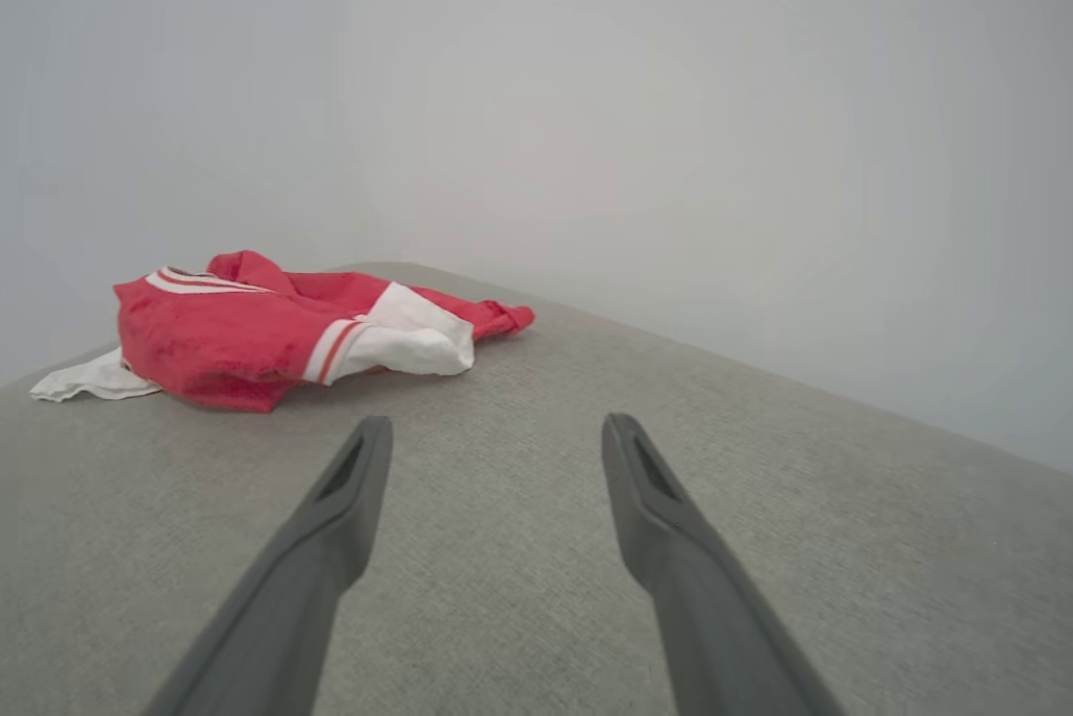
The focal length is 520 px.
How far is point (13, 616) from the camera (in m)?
0.213
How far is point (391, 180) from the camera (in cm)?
71.2
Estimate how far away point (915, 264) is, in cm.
37.8
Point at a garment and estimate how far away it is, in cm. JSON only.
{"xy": [256, 330], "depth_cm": 28.8}
